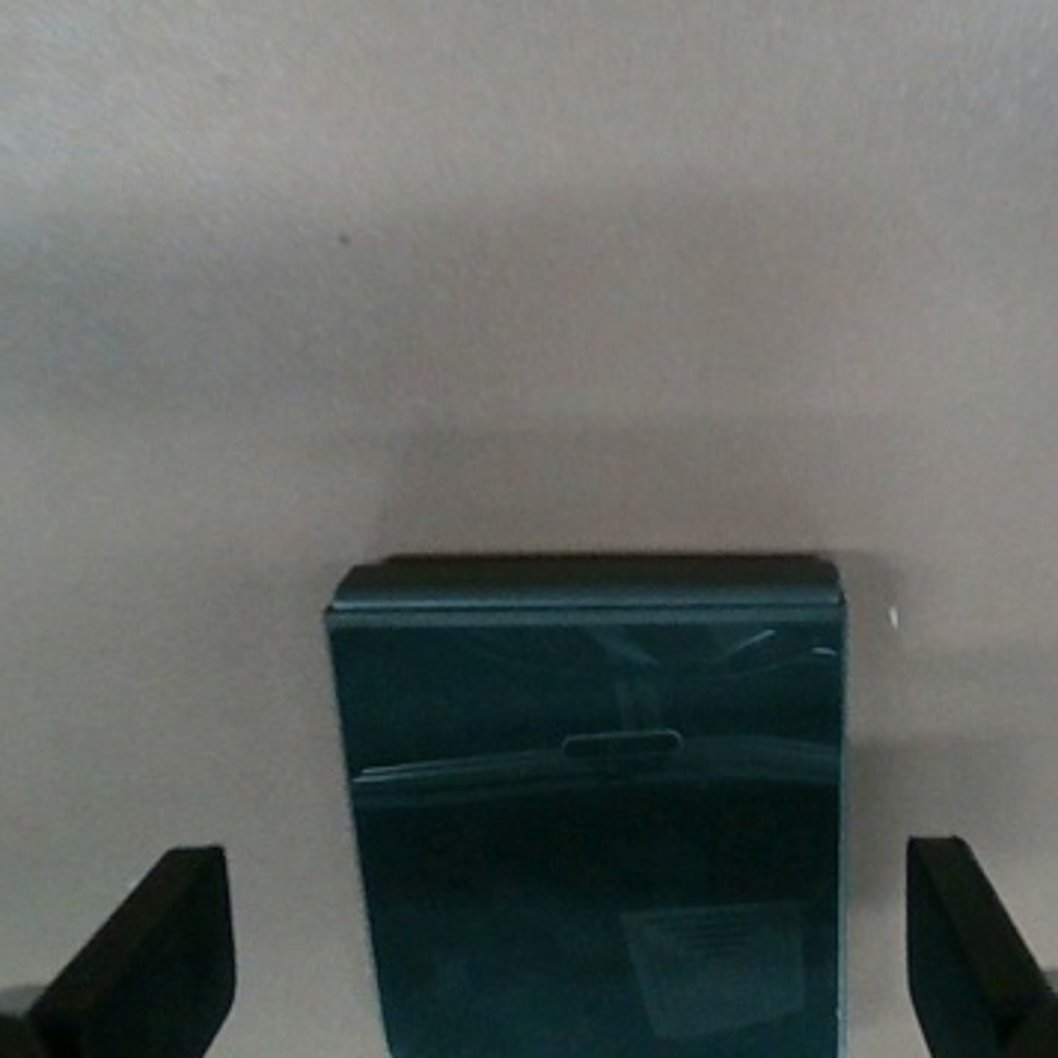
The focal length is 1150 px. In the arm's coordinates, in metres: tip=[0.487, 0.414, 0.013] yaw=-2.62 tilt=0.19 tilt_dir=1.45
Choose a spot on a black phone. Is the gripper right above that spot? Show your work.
Black phone: at (583, 827)
Spot straight below the gripper: (570, 863)
Error right in the image: about 0.003 m
Error up in the image: about 0.007 m
Image right, in the arm's axes = (cos(yaw), sin(yaw)) = (cos(-2.62), sin(-2.62)) = (-0.867, -0.498)
Image up, in the arm's axes = (-sin(yaw), cos(yaw)) = (0.498, -0.867)
Move = error right * image right + error up * image up = 0.003 * (-0.867, -0.498) + 0.007 * (0.498, -0.867) = (0.001, -0.008) m
New position = tip + move = (0.487, 0.414) + (0.001, -0.008) = (0.488, 0.406) m
Length of the move = sqrt(0.001^2 + (-0.008)^2) = 0.008 m
Lined up (within 0.02 m)? 0.008 < 0.02, so yes
